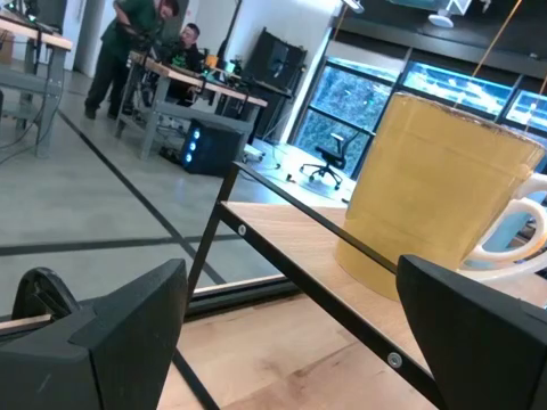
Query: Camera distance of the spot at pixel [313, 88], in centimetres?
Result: About 586.0cm
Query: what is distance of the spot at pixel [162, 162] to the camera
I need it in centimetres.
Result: About 360.4cm
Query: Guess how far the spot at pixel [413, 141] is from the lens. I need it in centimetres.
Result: About 21.7cm
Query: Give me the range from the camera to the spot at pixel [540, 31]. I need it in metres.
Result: About 4.128m
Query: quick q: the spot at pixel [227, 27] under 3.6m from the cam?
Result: Nope
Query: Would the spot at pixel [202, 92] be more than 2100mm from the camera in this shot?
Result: Yep
